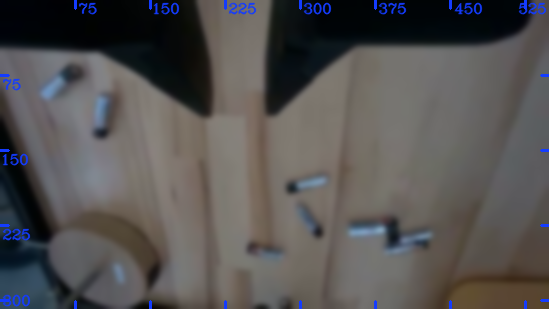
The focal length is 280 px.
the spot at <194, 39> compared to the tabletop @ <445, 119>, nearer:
the spot at <194, 39>
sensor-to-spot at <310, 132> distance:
0.266 m
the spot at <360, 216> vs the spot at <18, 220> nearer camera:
the spot at <360, 216>
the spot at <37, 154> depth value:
0.338 m
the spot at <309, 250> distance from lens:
0.328 m
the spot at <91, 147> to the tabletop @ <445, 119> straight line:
0.365 m
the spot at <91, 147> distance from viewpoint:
0.319 m
